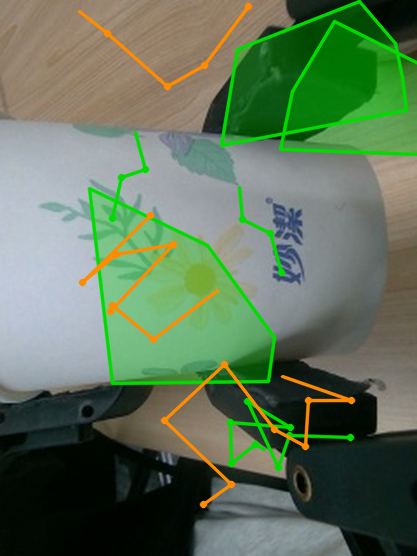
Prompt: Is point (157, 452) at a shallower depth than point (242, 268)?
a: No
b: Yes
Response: a: No

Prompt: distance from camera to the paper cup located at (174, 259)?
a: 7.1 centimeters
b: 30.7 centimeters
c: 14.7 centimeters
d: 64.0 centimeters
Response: a: 7.1 centimeters

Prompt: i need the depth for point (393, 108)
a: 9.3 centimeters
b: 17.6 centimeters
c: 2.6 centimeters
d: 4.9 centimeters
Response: b: 17.6 centimeters

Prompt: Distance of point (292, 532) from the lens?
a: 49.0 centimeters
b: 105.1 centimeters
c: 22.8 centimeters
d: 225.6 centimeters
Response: c: 22.8 centimeters

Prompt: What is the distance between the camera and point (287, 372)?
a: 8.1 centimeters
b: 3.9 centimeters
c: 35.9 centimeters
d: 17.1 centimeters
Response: a: 8.1 centimeters

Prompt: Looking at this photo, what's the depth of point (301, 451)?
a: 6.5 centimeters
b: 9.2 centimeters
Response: a: 6.5 centimeters

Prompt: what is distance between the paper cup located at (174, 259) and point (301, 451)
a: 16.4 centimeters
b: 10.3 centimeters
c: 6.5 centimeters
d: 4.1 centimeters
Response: d: 4.1 centimeters

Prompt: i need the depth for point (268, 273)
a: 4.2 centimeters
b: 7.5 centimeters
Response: b: 7.5 centimeters

